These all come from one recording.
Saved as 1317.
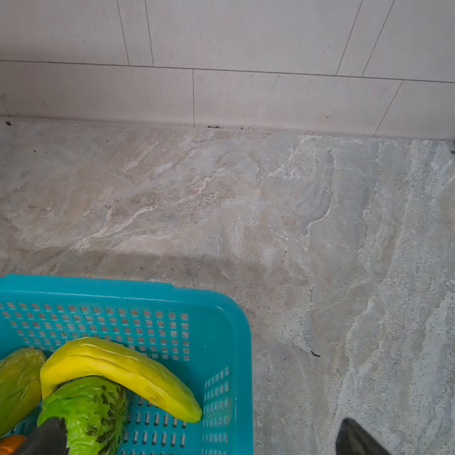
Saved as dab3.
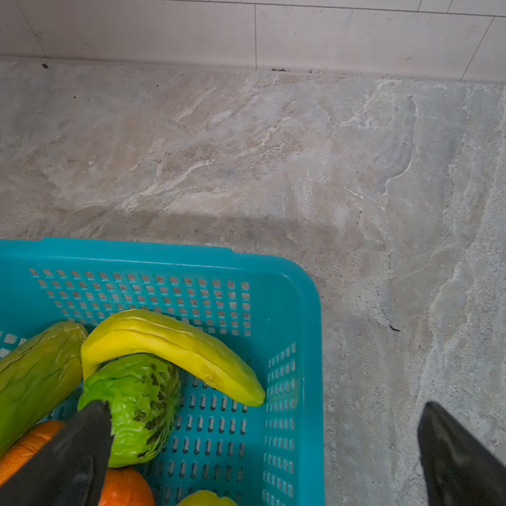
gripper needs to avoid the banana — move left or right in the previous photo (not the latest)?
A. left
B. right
B
